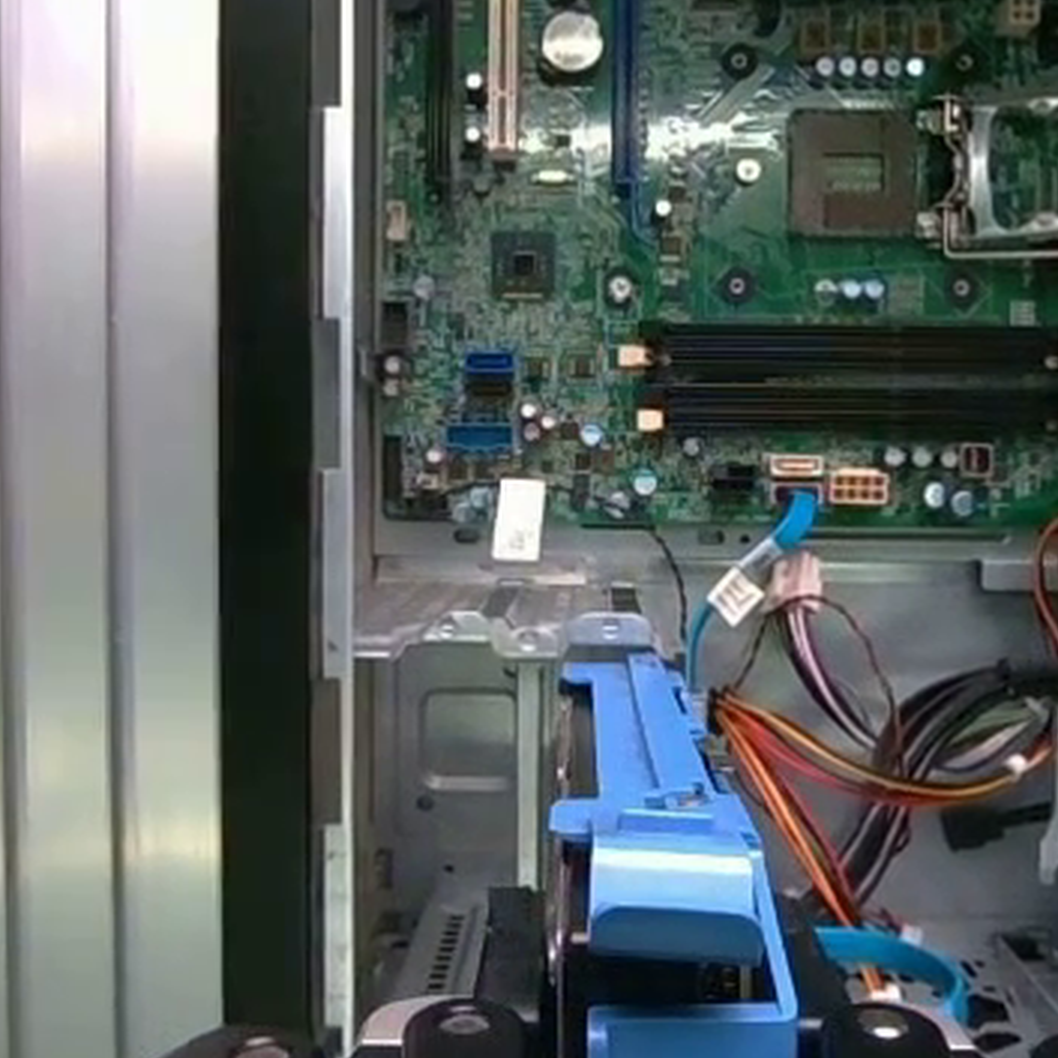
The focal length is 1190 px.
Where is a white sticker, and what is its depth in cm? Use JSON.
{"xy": [523, 499], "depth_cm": 34.2}
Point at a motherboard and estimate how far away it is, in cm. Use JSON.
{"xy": [681, 37], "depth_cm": 39.6}
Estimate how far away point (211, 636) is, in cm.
42.3
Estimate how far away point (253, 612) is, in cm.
24.7
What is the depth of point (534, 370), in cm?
39.8
